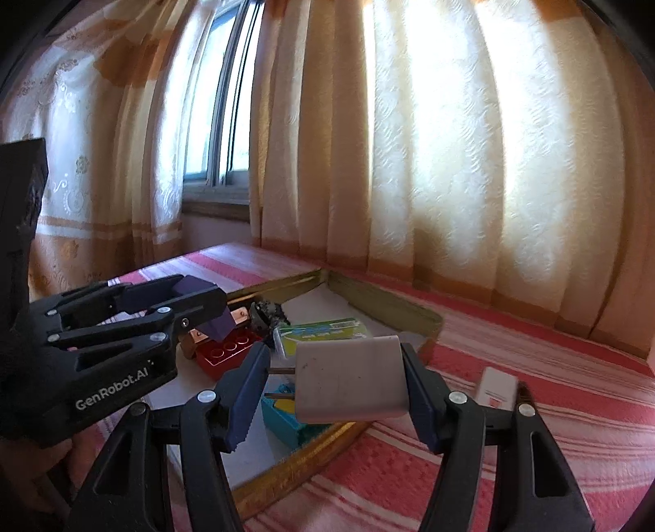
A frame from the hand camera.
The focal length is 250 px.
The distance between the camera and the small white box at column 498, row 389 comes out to 18.6 cm.
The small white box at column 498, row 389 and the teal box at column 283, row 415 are 19.6 cm apart.
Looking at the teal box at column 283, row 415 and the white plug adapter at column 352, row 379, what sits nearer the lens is the white plug adapter.
